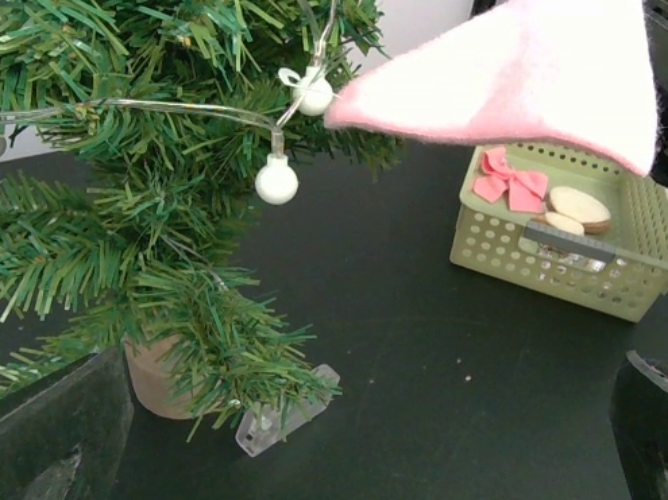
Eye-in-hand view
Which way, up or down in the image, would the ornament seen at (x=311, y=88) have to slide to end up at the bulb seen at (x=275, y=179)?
Down
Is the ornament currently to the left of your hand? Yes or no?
Yes
